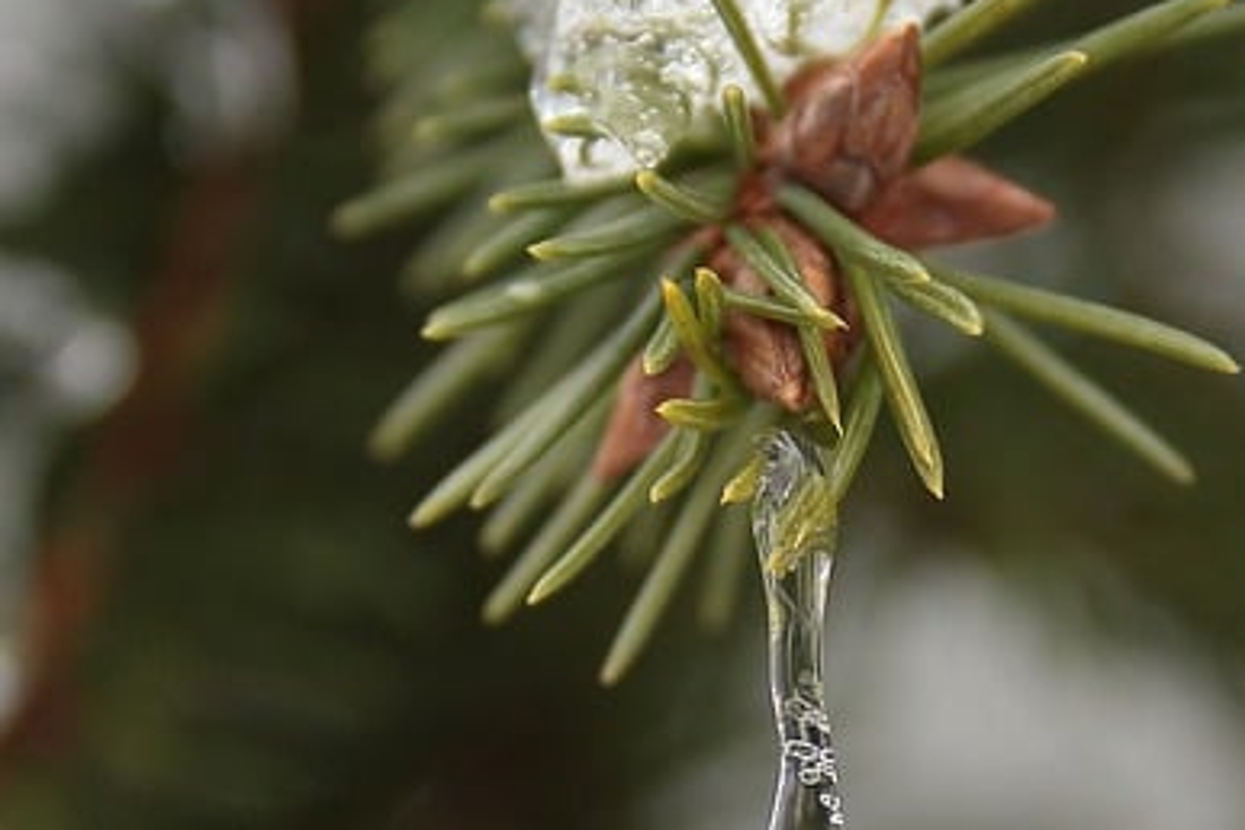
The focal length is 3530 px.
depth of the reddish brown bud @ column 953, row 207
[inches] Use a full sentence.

Along the camera's viewing axis, the reddish brown bud @ column 953, row 207 is 6.7 in out.

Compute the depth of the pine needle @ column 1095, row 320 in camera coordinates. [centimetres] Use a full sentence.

In camera coordinates, the pine needle @ column 1095, row 320 has a depth of 15.7 cm.

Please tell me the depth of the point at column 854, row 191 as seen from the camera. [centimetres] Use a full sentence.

The point at column 854, row 191 lies at roughly 16.6 cm from the camera.

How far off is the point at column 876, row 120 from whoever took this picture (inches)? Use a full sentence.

Seen from the camera, the point at column 876, row 120 lies at a depth of 6.5 in.

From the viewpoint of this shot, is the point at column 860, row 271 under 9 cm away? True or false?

false

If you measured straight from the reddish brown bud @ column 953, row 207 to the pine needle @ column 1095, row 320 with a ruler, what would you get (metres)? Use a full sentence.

The Euclidean distance from the reddish brown bud @ column 953, row 207 to the pine needle @ column 1095, row 320 measures 0.016 m.

